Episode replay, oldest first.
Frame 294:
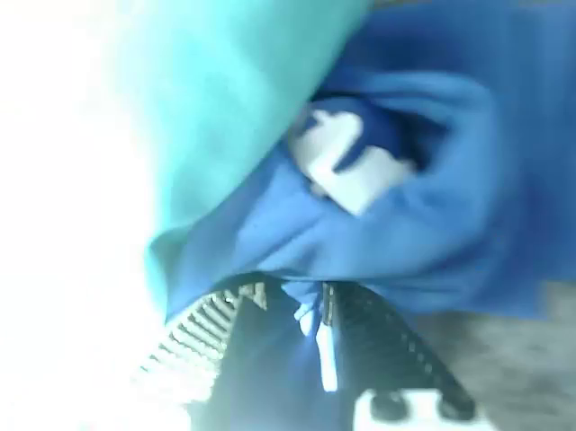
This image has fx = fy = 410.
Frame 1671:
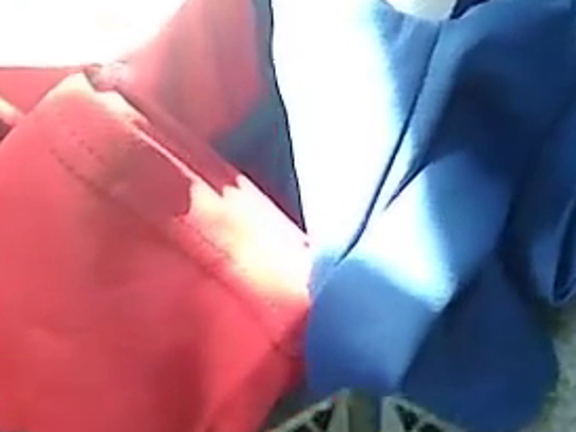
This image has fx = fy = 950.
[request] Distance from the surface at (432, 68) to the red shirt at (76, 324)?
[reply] 0.107 meters
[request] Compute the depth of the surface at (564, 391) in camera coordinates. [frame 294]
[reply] 0.152 meters
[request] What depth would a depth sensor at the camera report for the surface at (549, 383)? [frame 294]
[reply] 0.152 meters
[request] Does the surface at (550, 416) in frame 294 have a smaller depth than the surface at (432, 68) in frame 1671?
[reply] yes
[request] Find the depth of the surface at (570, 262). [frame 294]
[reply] 0.129 meters
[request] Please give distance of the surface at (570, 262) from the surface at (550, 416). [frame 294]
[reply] 0.068 meters
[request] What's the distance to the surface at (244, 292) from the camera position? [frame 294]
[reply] 0.114 meters
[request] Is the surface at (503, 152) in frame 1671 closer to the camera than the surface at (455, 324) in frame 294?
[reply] no
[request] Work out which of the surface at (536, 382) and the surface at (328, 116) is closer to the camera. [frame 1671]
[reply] the surface at (328, 116)
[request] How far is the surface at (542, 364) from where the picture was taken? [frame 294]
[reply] 0.152 meters
